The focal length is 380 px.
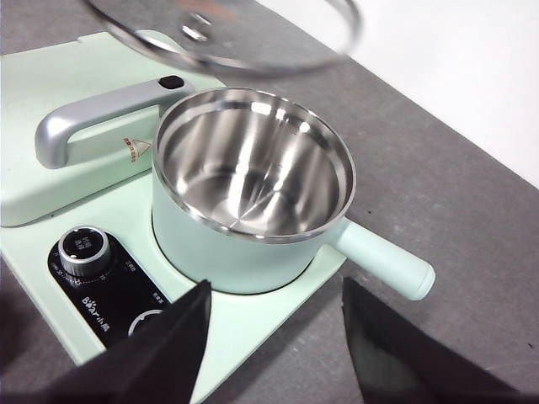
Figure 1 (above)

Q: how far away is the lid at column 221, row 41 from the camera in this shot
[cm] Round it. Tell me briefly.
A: Somewhere near 66 cm.
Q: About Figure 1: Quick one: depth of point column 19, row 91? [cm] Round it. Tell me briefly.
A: That's 34 cm.
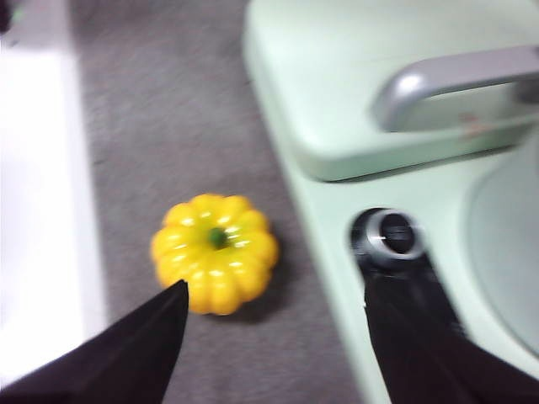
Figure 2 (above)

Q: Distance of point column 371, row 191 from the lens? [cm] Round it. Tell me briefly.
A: Roughly 26 cm from the viewpoint.
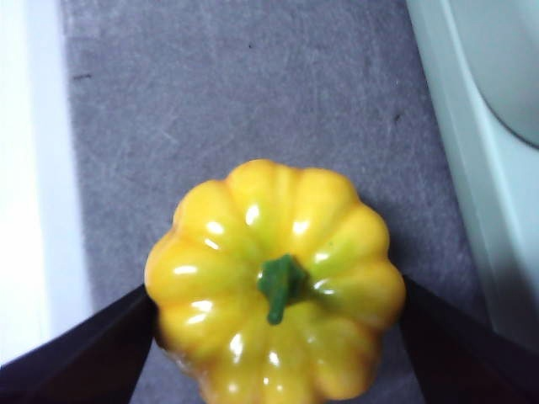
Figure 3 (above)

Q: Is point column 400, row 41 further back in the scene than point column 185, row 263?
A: yes
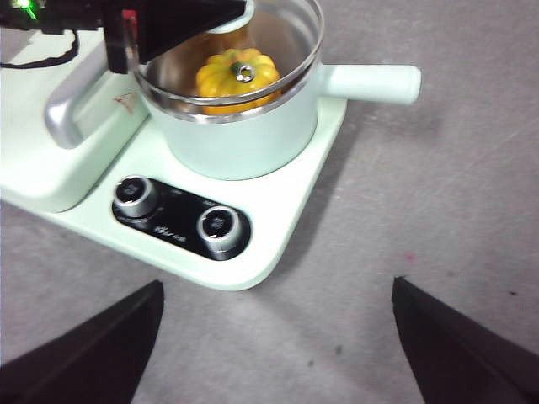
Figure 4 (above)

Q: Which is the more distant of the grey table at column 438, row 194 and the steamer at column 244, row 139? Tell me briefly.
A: The grey table is farther.
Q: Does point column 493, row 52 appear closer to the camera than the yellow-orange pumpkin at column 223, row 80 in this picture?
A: no
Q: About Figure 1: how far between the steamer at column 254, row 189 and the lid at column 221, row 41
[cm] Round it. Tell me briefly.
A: Looks like 40 cm.
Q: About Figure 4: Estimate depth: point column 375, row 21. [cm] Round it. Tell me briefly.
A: The depth is 54 cm.
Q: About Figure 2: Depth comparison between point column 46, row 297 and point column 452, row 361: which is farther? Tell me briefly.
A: Looks like point column 46, row 297.
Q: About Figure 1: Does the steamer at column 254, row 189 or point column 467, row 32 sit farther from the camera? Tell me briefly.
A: Point column 467, row 32, by depth.
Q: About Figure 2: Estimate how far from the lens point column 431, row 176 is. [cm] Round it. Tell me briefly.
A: I'd estimate 27 cm.
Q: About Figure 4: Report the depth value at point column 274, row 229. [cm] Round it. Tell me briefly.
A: Looks like 32 cm.
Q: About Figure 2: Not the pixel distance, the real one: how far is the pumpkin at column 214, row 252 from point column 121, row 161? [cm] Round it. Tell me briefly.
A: approx 14 cm
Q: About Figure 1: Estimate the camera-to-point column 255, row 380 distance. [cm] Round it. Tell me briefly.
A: It's 32 cm away.
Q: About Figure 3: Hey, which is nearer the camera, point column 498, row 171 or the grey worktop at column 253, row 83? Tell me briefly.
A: Point column 498, row 171, by the look of it.
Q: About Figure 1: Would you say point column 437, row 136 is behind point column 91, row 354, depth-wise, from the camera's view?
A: yes
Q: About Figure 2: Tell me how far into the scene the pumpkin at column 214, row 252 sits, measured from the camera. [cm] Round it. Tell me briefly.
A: It's roughly 24 cm from the lens.
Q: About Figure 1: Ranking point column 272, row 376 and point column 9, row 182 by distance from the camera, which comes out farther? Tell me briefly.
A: Looks like point column 272, row 376.
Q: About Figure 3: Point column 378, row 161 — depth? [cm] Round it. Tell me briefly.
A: 16 cm.
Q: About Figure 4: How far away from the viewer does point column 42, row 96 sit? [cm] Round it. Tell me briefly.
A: Maybe 38 cm.
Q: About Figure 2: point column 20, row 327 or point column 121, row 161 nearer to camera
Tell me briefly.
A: Point column 20, row 327 sits closer.
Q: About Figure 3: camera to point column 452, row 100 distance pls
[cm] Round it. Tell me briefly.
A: 12 cm or so.
